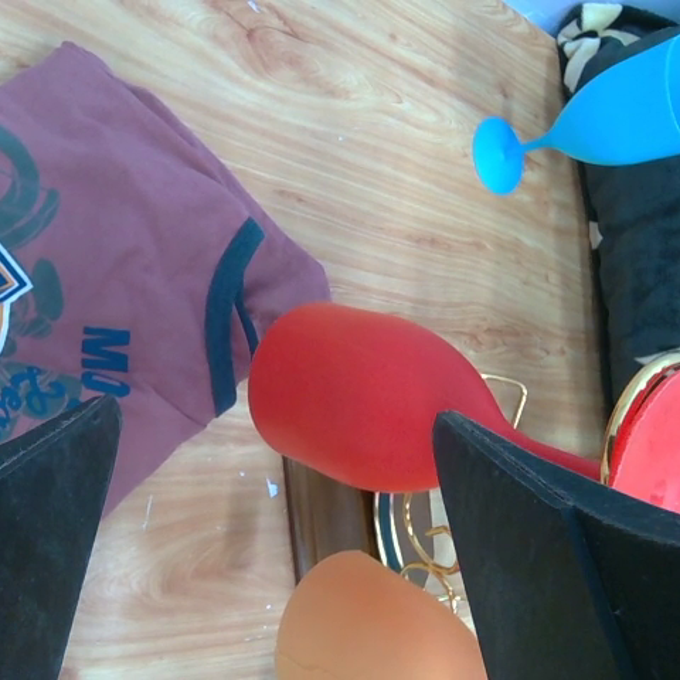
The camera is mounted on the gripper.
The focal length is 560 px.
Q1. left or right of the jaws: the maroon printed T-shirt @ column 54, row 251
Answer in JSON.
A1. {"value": "left"}

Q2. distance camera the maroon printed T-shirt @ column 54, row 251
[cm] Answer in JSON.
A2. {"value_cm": 29.7}

